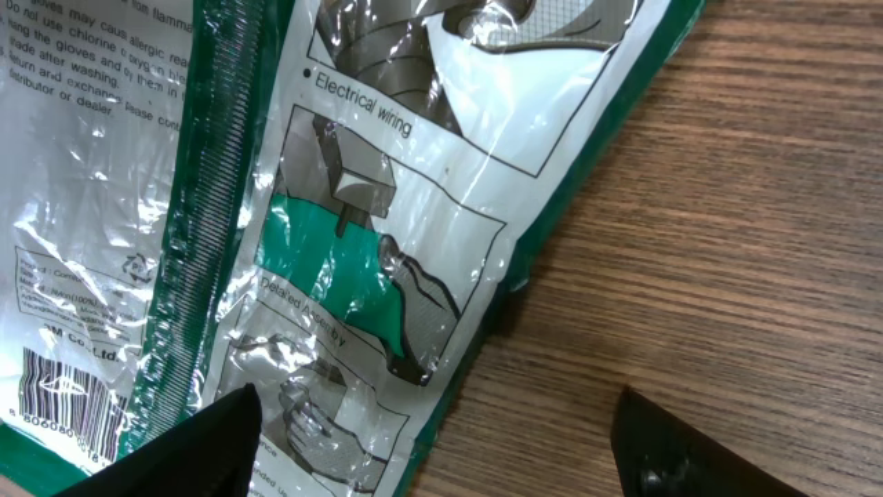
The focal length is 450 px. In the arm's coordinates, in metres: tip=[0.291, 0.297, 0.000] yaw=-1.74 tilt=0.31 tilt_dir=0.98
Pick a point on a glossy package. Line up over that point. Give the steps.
Glossy package: pixel (400, 124)
Spot straight below the gripper: (444, 394)
Offset right in the image ~ -0.009 m
Offset up in the image ~ 0.058 m
Image right, in the arm's axes = (cos(yaw), sin(yaw)) = (cos(-1.74), sin(-1.74)) = (-0.168, -0.986)
Image up, in the arm's axes = (-sin(yaw), cos(yaw)) = (0.986, -0.168)
Move = offset right * image right + offset up * image up = -0.009 * (-0.168, -0.986) + 0.058 * (0.986, -0.168) = (0.059, -0.001) m
Target = tip + move = (0.291, 0.297) + (0.059, -0.001) = (0.350, 0.296) m
Distance to move = sqrt(0.059**2 + (-0.001)**2) = 0.059 m
Already lined up (within 0.02 m)? 0.059 >= 0.02, so no
